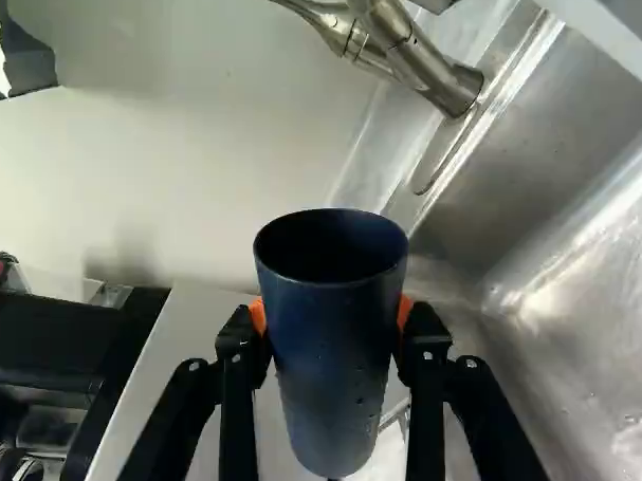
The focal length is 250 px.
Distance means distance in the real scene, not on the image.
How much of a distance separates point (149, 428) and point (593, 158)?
466 mm

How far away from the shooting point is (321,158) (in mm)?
448

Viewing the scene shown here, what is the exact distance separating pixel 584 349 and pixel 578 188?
20.2cm

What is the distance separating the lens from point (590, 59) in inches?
9.20

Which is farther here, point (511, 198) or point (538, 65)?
point (511, 198)

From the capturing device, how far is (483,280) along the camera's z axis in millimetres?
395

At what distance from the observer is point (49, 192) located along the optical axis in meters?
0.46

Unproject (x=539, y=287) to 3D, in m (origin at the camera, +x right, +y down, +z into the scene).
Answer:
(0.318, 0.068, 0.351)

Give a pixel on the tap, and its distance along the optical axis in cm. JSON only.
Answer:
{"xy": [442, 72], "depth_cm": 26.0}

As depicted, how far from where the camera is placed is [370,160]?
0.43 m

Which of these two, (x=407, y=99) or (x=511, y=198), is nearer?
(x=511, y=198)

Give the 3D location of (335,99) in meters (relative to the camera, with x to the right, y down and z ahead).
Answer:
(0.023, -0.216, 0.395)

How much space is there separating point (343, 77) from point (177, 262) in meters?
0.49

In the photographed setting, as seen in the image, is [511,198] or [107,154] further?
[107,154]

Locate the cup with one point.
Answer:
[331, 348]

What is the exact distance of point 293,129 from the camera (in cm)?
41.7

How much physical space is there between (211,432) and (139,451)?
1.110 feet

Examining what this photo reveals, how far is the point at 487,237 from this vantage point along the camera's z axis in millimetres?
355

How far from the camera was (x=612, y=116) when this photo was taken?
25.9 centimetres
